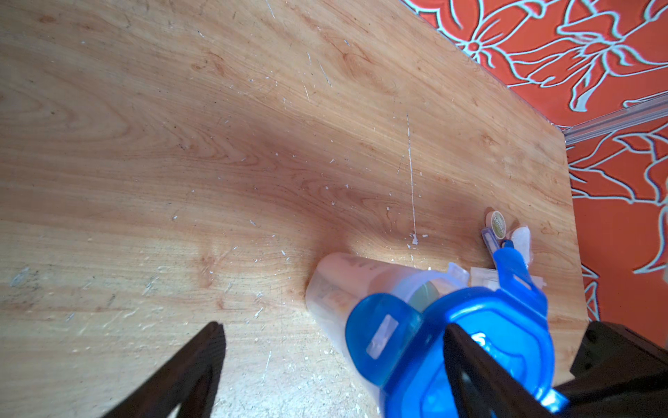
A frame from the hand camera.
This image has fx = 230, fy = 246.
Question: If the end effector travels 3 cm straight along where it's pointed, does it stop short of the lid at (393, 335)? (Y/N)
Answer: N

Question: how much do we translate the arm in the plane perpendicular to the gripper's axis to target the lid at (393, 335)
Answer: Shift it 2.7 cm right and 1.7 cm down.

